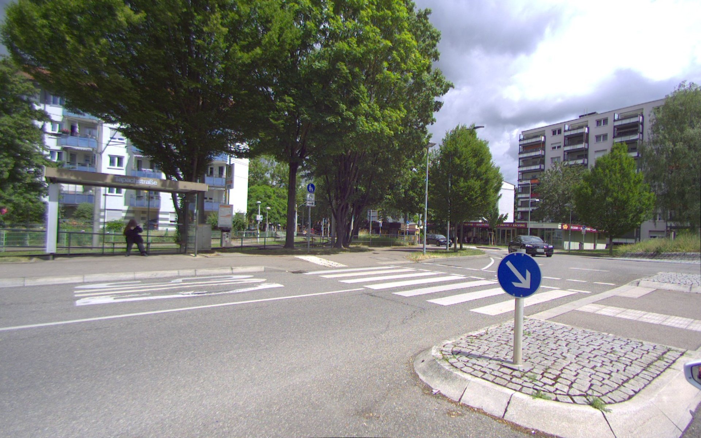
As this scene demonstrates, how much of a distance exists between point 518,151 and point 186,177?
76982 mm

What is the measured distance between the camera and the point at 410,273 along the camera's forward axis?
35.6ft

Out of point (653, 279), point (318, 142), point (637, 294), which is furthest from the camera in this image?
point (318, 142)

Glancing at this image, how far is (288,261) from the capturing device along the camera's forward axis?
1270 cm

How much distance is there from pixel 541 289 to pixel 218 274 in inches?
318

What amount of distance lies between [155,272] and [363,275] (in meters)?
5.45

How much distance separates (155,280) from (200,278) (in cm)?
97

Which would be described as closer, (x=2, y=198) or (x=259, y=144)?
(x=259, y=144)

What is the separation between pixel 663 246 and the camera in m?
19.1

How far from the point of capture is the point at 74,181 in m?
11.5

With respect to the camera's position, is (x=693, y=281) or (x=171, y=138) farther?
(x=171, y=138)

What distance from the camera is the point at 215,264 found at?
33.8 ft

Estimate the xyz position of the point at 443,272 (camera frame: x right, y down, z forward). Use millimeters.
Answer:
(2857, 1545, 11390)

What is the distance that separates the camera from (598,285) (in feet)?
29.9

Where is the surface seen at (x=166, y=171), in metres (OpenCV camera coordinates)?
(-7.02, -1.81, 13.53)

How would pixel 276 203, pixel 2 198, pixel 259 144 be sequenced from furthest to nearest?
pixel 276 203 > pixel 2 198 > pixel 259 144

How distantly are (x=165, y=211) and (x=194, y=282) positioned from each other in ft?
117

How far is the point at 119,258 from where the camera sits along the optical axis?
10820 millimetres

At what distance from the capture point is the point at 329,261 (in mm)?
13376

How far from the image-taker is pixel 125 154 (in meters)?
37.8

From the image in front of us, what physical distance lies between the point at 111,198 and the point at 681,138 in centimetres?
6054

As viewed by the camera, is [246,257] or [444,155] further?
[444,155]

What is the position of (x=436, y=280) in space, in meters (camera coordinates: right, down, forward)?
(2.20, 1.50, 9.48)
